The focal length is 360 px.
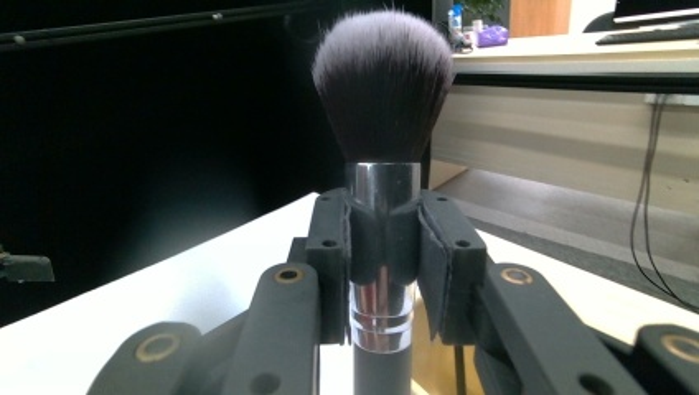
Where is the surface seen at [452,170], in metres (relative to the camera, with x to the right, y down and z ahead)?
(0.529, -0.134, 1.828)

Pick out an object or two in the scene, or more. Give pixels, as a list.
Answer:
- makeup brush (381, 165)

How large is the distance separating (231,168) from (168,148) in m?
0.219

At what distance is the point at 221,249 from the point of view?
0.517 meters

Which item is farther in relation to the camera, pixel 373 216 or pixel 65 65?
pixel 65 65

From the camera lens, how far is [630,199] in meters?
1.195

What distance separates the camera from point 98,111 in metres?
1.039

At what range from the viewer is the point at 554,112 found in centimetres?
127.3

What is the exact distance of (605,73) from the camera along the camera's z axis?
2.686 ft

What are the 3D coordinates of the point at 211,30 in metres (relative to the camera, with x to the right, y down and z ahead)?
(-0.455, -0.552, 1.182)

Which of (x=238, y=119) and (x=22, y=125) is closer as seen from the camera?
(x=22, y=125)

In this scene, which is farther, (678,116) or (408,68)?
(678,116)

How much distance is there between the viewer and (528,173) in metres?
1.443

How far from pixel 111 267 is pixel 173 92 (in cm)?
60.0

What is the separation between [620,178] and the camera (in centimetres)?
119.2

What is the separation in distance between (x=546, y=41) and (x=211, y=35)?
1.342 meters

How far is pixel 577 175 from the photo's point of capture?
1.295 meters

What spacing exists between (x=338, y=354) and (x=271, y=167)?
45.20 inches
